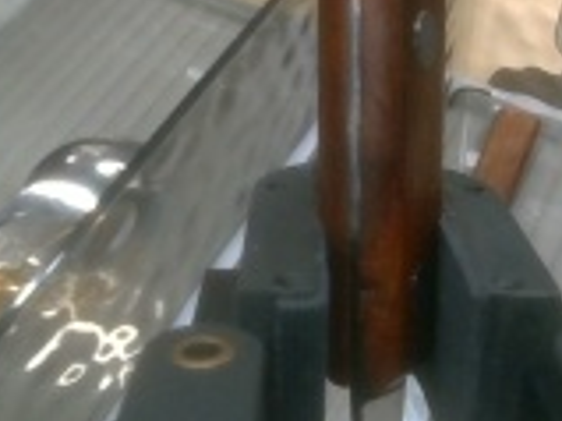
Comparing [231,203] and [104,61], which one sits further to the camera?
[104,61]

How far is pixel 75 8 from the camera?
338 mm

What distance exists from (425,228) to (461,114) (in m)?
0.209

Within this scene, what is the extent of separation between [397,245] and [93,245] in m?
0.121

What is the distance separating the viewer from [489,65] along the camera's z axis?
11.14 inches

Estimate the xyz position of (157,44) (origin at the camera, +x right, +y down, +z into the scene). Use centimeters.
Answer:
(-5.2, -7.0, 32.2)

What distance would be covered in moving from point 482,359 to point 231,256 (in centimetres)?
19.3

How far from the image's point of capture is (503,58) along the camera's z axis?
0.907 feet

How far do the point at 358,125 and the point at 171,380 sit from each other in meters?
0.035

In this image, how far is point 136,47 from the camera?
322 millimetres

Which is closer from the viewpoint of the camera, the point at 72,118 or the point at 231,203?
the point at 231,203

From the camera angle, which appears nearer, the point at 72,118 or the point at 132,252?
the point at 132,252

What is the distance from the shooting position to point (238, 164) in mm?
247

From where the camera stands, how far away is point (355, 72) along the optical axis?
8.3 centimetres

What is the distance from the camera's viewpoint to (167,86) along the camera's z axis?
0.307 meters

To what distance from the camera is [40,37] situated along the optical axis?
1.082 ft

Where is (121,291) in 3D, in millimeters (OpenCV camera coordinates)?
(-43, 22, 212)

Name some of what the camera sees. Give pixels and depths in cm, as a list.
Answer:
- brown wooden knife handle (383, 19): 8.1 cm
